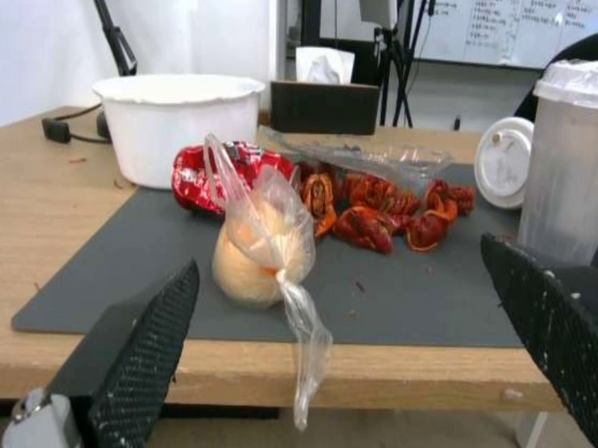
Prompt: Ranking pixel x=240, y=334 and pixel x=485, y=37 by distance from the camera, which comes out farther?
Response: pixel x=485, y=37

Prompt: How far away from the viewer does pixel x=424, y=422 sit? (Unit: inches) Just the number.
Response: 45.2

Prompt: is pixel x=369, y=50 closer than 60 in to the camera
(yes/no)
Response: no

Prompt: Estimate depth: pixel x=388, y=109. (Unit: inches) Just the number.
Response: 101.1

